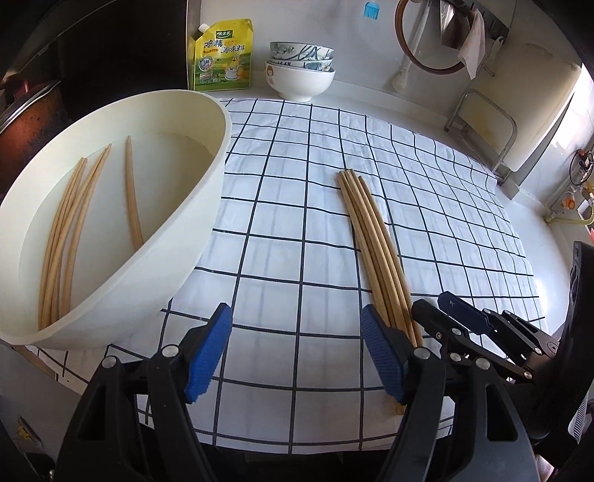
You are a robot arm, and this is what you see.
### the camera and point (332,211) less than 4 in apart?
No

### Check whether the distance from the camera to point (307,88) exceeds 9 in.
Yes

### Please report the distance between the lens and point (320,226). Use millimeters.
About 205 mm

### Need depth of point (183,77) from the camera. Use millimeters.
About 317 mm

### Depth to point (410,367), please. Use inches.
About 2.7 in

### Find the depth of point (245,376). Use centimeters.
About 12.7 cm

